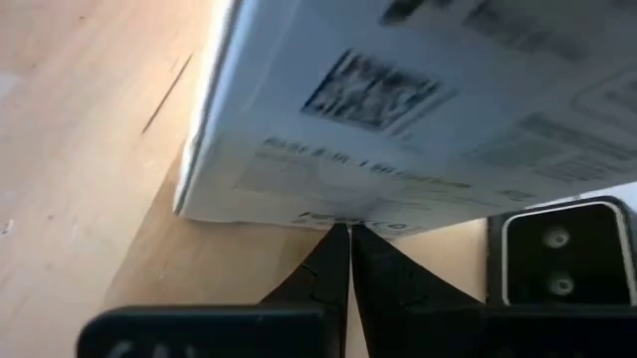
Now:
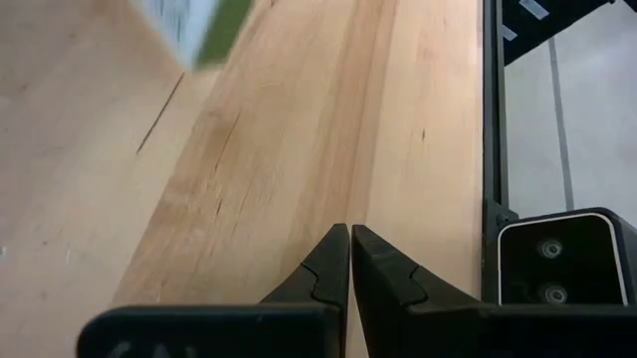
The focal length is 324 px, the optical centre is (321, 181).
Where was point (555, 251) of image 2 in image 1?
[562, 240]
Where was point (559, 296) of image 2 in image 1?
[566, 286]
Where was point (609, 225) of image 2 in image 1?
[617, 214]
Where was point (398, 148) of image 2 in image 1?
hidden
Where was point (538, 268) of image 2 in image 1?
[544, 258]
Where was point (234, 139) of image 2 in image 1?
hidden
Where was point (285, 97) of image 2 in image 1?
hidden
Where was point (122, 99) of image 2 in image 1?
[133, 83]
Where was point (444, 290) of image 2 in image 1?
on the gripper
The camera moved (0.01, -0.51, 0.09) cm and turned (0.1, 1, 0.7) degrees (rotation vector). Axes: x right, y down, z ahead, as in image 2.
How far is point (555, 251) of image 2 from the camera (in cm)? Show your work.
Match in image 1: (562, 240)
Lens distortion: small
Without the rotation = (562, 240) rotated by (-0.1, -1, -0.7) degrees = (554, 237)
Shift in y = 237 - 251 = -14 px
Pixels from centre = 237 - 181 = 56 px
Depth = (focal length · move down - pixels from centre · move ahead) / shift = (324 · (-0.51) - 56 · 0.09) / (-14) = (-165.24 - 5.04) / (-14) = -170.28 / (-14) = 12.2 cm
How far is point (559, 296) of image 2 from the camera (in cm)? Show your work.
Match in image 1: (566, 286)
Lens distortion: small
Without the rotation = (566, 286) rotated by (-0.1, -1, -0.7) degrees = (559, 282)
Shift in y = 282 - 296 = -14 px
Pixels from centre = 282 - 181 = 101 px
Depth = (focal length · move down - pixels from centre · move ahead) / shift = (324 · (-0.51) - 101 · 0.09) / (-14) = (-165.24 - 9.09) / (-14) = -174.33 / (-14) = 12.5 cm
